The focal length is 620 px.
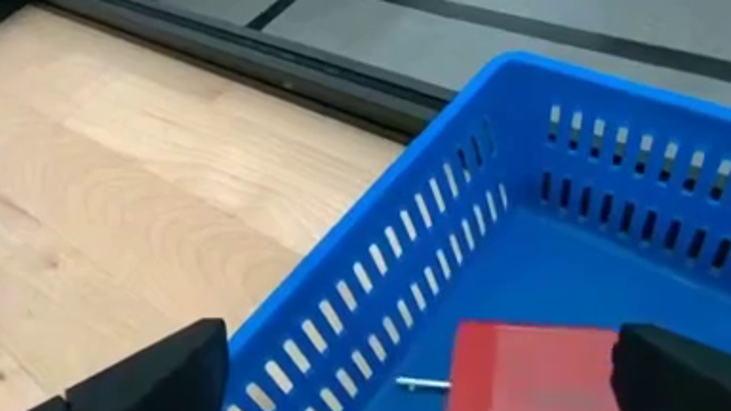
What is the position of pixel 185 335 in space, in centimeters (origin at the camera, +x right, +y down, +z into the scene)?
(-2.8, 2.0, 9.4)

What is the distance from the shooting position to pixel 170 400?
8.0cm

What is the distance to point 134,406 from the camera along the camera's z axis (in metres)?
0.070

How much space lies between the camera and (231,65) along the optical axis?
30.8 cm

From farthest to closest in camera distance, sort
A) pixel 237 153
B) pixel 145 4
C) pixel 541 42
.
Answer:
pixel 541 42, pixel 145 4, pixel 237 153

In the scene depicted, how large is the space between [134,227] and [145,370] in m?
0.191

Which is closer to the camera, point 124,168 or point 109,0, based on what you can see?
point 124,168

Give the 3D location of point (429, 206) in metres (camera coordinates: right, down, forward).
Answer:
(0.018, 0.000, 0.178)

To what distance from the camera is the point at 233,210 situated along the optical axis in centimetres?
25.3

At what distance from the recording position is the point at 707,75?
4.835 ft

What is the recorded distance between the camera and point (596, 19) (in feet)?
5.492

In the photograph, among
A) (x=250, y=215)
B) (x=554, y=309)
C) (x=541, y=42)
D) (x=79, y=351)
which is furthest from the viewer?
(x=541, y=42)

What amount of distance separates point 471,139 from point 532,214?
4.4 centimetres

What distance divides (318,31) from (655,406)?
74.97 inches

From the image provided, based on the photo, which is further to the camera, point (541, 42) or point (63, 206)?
point (541, 42)

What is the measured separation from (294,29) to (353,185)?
5.832ft

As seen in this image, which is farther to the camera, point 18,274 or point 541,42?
point 541,42

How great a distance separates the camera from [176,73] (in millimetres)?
328

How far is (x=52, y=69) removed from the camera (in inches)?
14.23

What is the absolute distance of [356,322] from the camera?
168mm

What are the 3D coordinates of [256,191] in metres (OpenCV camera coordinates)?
(-0.046, -0.006, 0.257)

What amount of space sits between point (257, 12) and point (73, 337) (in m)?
1.951

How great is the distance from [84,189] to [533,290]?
20.5 cm
